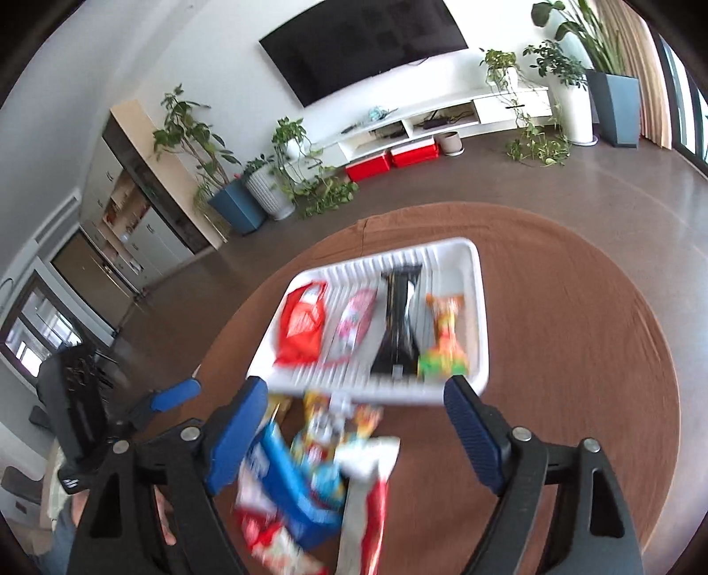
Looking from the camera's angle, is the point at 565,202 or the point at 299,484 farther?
the point at 565,202

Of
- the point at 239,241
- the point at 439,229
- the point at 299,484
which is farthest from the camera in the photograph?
the point at 239,241

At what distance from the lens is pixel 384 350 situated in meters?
0.256

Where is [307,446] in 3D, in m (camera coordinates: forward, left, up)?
(0.206, 0.040, -0.119)

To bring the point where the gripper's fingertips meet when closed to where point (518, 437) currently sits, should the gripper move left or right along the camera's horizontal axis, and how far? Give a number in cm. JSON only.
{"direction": "right", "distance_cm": 4.9}

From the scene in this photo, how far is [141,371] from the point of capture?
6.501 feet

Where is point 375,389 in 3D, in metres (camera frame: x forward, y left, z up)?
(0.225, -0.018, -0.071)

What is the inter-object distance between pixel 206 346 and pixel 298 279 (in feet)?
4.860

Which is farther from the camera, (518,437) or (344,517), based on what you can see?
(344,517)

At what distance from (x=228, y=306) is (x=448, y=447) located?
183.3 cm

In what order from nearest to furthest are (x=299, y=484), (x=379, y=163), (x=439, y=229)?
(x=299, y=484)
(x=439, y=229)
(x=379, y=163)

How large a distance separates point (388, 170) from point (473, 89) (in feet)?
3.114

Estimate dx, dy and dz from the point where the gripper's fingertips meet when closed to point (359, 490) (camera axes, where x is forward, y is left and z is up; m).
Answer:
(0.039, -0.003, -0.101)

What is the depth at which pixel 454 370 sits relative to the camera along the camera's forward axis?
199mm

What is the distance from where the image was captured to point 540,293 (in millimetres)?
230

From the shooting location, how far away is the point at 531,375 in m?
0.188

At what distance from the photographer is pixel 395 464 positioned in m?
0.197

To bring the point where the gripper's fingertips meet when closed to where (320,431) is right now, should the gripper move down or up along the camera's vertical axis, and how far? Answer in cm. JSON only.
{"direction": "down", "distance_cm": 6.9}

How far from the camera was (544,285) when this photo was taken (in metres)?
0.233

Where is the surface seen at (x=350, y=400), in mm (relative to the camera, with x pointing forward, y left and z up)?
(225, 4, -81)

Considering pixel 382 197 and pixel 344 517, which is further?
pixel 382 197

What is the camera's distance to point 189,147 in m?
1.868

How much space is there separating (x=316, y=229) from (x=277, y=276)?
4.433ft

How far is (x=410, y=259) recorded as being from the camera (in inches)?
13.26

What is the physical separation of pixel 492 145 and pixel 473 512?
2.063 meters

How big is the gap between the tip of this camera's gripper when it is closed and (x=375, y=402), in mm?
129

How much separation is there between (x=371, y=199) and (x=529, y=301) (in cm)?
161.6
